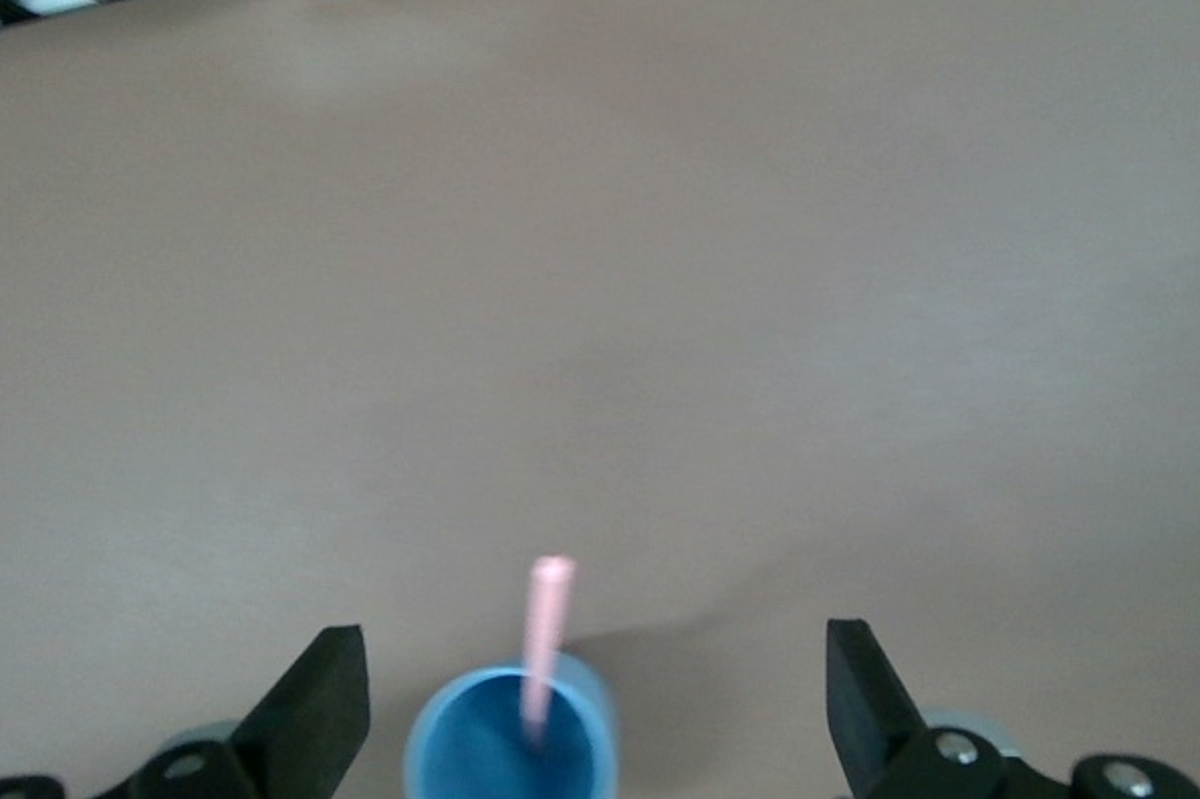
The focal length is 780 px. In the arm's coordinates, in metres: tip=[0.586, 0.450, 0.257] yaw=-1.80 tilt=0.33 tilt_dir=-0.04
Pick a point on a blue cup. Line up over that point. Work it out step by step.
Blue cup: at (476, 777)
Spot straight below the gripper: (660, 564)
Gap right in the picture ≈ -0.083 m
Gap up in the picture ≈ -0.090 m
Picture right, in the arm's axes = (cos(yaw), sin(yaw)) = (cos(-1.80), sin(-1.80)) = (-0.227, -0.974)
Picture up, in the arm's axes = (-sin(yaw), cos(yaw)) = (0.974, -0.227)
Move = gap right · picture right + gap up · picture up = -0.083 · (-0.227, -0.974) + (-0.090) · (0.974, -0.227) = (-0.069, 0.101) m
New position = tip + move = (0.586, 0.450) + (-0.069, 0.101) = (0.517, 0.551) m
Distance to move = √((-0.069)² + 0.101²) = 0.122 m
Lined up already (within 0.02 m)? 0.122 ≥ 0.02, so no
